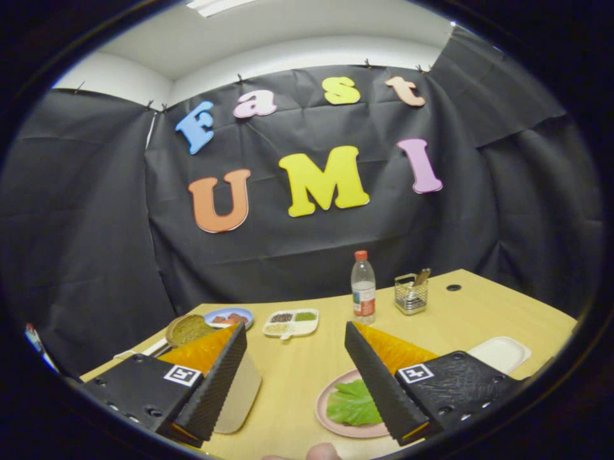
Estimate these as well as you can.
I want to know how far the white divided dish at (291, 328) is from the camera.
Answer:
52.3 centimeters
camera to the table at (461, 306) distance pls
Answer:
42.0 centimeters
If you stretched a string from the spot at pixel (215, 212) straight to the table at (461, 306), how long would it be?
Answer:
104.1 centimeters
